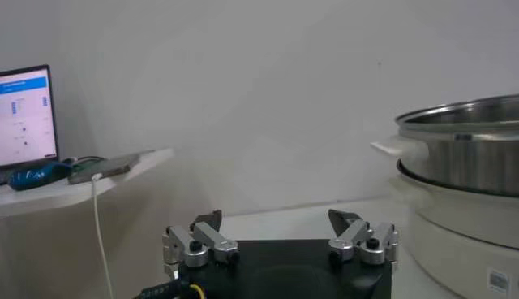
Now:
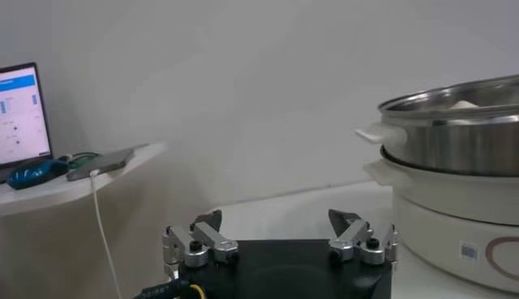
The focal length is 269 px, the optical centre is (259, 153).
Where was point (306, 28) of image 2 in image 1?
[319, 38]
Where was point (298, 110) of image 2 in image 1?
[309, 120]
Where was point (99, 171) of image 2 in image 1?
[101, 175]
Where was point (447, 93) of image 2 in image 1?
[470, 107]
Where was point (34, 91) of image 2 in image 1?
[45, 93]
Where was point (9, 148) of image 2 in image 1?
[16, 148]
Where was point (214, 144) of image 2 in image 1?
[221, 152]
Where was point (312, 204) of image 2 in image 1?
[320, 218]
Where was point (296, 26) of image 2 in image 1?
[309, 36]
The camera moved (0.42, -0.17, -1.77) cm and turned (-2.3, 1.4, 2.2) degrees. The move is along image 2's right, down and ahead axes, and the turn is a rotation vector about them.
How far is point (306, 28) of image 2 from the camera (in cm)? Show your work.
Same point in image 1: (319, 38)
Lens distortion: small
With the camera's turn undone = (319, 38) rotated by (2.3, -1.4, -2.2) degrees = (308, 23)
Shift in y = 23 - 28 = -5 px, too small to triangulate
Estimated depth ≈ 63.2 cm
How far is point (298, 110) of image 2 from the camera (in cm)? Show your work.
Same point in image 1: (309, 120)
Lens distortion: small
With the camera's turn undone = (309, 120) rotated by (2.3, -1.4, -2.2) degrees = (301, 107)
Shift in x = 301 - 298 = 3 px, too small to triangulate
Estimated depth ≈ 68.0 cm
